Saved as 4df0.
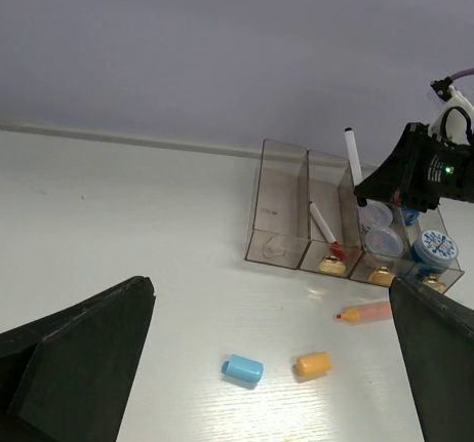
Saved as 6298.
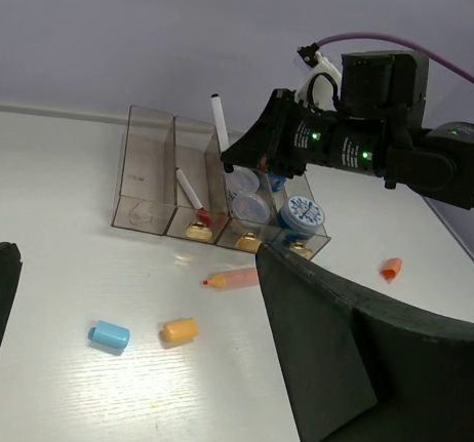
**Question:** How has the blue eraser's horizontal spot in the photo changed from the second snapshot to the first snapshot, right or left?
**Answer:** Right

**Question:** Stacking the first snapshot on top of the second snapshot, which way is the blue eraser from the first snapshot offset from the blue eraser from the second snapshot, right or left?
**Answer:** Right

